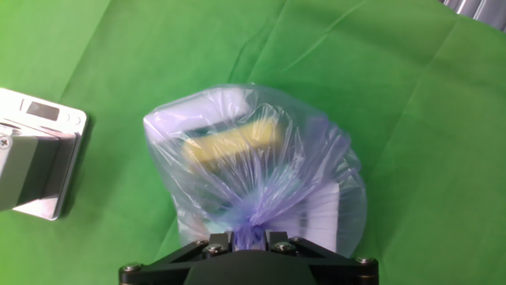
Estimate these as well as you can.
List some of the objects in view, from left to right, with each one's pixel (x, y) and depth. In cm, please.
1. silver digital scale: [40, 140], 36.0 cm
2. yellow block: [206, 151], 32.6 cm

